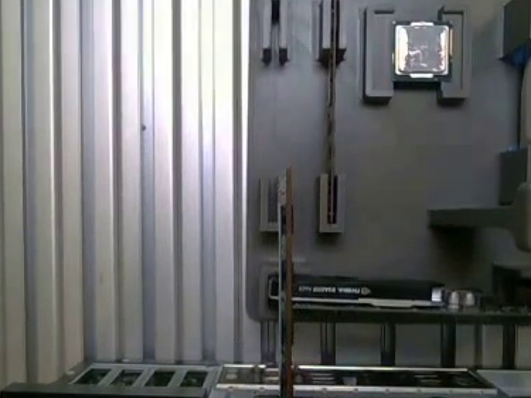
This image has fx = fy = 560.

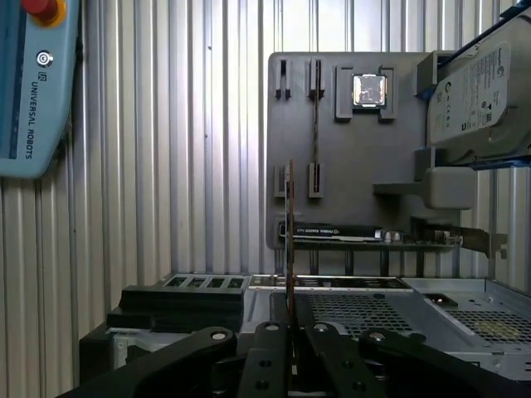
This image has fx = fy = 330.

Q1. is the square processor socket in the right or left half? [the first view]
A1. right

